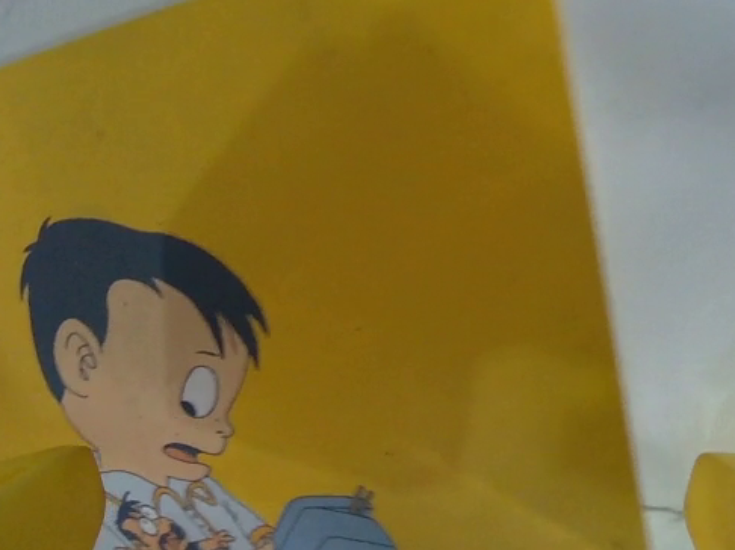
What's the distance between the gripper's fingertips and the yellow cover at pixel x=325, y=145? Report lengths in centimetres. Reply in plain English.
The yellow cover at pixel x=325, y=145 is located 5.4 centimetres from the end effector's fingertips.
